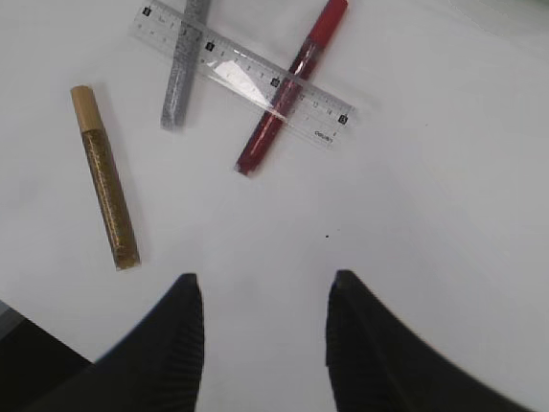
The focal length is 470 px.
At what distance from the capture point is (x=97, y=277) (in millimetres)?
335

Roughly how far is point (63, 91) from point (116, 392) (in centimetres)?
31.4

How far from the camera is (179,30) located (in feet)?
1.007

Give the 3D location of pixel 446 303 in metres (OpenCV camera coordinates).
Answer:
(0.108, 0.061, 0.302)

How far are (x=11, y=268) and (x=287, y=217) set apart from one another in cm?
20.6

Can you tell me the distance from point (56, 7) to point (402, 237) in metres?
0.293

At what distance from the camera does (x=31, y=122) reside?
1.113 ft

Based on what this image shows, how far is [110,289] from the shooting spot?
333 mm

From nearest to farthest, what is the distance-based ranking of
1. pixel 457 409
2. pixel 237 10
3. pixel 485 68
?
pixel 457 409 → pixel 485 68 → pixel 237 10

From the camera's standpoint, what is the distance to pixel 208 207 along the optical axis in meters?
0.322

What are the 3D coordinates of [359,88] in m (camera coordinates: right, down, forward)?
(0.056, -0.077, 0.307)

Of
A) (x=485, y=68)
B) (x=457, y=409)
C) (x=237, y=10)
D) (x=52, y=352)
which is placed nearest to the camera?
(x=457, y=409)

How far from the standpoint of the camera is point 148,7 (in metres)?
0.309

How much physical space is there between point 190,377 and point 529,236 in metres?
0.259

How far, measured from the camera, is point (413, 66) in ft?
0.991

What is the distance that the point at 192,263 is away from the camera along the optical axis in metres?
0.325

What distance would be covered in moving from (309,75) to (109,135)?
0.147 metres

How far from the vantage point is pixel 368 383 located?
0.085 meters

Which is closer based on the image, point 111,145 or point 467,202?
point 467,202

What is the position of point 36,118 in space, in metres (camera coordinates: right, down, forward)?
(-0.172, -0.064, 0.339)

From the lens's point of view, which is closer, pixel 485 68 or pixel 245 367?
pixel 485 68

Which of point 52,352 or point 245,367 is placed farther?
point 52,352

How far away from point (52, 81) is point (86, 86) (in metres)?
0.033
